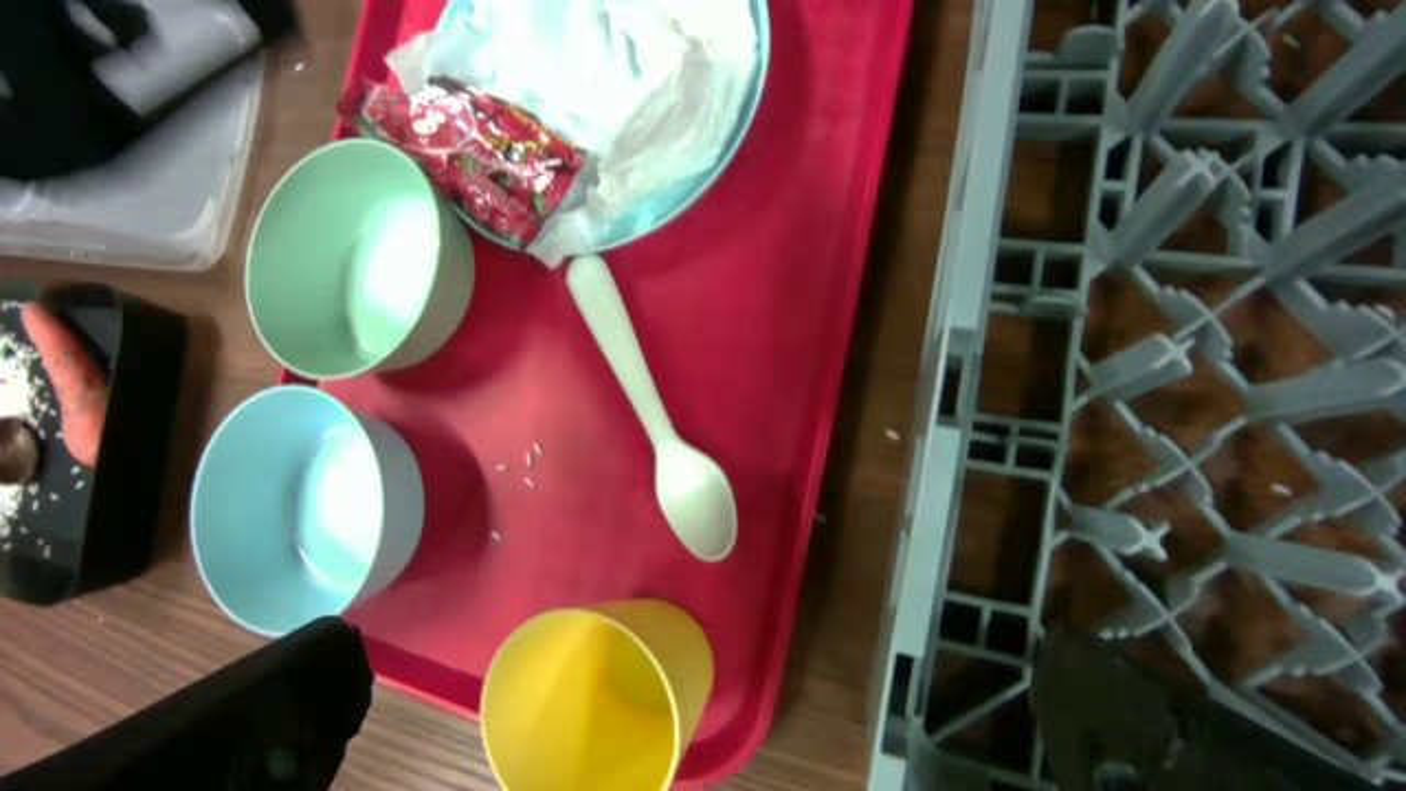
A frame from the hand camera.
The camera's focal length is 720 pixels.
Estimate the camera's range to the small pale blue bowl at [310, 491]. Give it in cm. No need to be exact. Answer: 39 cm.
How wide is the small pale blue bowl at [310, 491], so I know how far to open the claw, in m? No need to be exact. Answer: 0.12 m.
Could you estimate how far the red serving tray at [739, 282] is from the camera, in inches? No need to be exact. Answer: 13 in.
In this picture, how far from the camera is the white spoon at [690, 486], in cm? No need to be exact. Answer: 32 cm.
